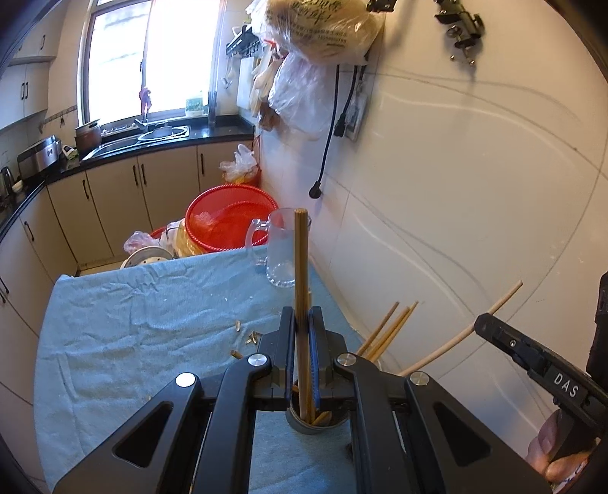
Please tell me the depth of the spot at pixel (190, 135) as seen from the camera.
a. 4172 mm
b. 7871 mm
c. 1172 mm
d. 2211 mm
c
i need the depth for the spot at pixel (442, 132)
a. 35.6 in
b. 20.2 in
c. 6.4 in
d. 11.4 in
d
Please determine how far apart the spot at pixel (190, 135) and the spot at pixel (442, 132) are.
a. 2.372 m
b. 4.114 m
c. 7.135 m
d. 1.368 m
d
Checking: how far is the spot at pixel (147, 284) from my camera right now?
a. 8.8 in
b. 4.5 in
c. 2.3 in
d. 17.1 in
d
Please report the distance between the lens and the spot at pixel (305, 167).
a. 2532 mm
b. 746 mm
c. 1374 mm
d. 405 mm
b
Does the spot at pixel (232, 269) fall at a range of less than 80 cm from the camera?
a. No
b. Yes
b
